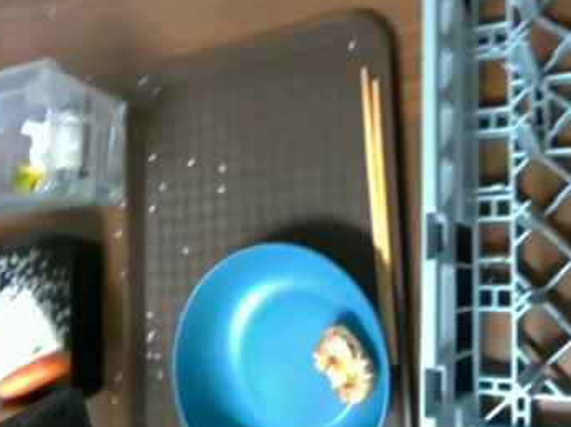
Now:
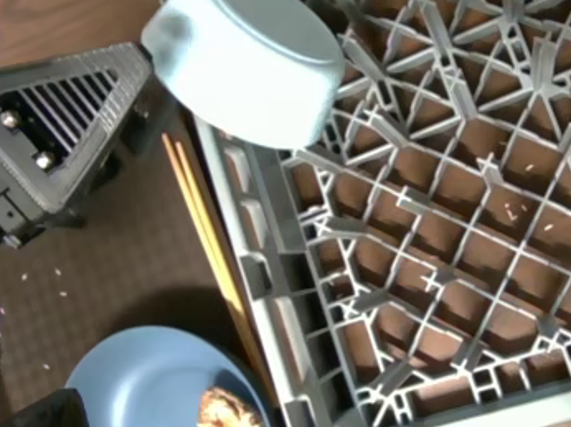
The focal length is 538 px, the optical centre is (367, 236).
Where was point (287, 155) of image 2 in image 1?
[485, 126]
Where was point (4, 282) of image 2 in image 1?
[171, 162]
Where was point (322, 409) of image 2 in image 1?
[451, 386]
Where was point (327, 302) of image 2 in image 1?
[478, 283]
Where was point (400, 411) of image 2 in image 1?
[518, 414]
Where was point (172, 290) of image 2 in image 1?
[325, 220]
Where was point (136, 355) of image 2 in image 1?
[275, 269]
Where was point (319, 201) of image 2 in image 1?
[503, 181]
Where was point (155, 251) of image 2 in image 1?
[321, 178]
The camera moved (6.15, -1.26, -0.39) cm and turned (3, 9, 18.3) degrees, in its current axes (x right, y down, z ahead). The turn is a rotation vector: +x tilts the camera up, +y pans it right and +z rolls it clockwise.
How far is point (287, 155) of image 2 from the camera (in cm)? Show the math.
Match in image 1: (485, 126)
Lens distortion: small
Without the rotation = (485, 126) rotated by (-3, -9, -18.3) degrees = (365, 139)
Parallax in x = 365 - 287 = 78 px
Pixels from centre = 365 - 367 = -2 px
Depth = (focal length * move right - pixels from centre * move ahead) / parallax = (538 * 6.15 - (-2) * (-0.39)) / 78 = (3308.7 - 0.78) / 78 = 3307.92 / 78 = 42.4 cm
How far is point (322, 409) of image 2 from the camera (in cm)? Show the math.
Match in image 1: (451, 386)
Lens distortion: small
Without the rotation = (451, 386) rotated by (-3, -9, -18.3) degrees = (415, 393)
Parallax in x = 415 - 322 = 93 px
Pixels from centre = 415 - 367 = 48 px
Depth = (focal length * move right - pixels from centre * move ahead) / parallax = (538 * 6.15 - 48 * (-0.39)) / 93 = (3308.7 - (-18.72)) / 93 = 3327.42 / 93 = 35.8 cm
